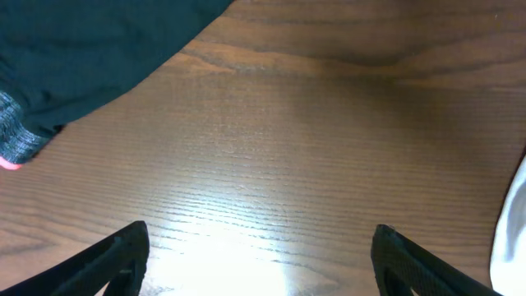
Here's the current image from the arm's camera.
which way should the gripper go, right or left, to give the heather-grey waistband at pixel (22, 143) more room?
Options: right | left
Answer: right
Which way in the frame, right or left, does the dark cloth at pixel (83, 48) need to be nudged to align with the gripper?
Options: right | left
Answer: right
Which vertical image direction should the gripper follow to line up with the dark cloth at pixel (83, 48)?
Options: down | up
Answer: up
To get the heather-grey waistband at pixel (22, 143) to the dark cloth at pixel (83, 48), which way does it have to go in the frame: down or up?
Options: up | down
Answer: up
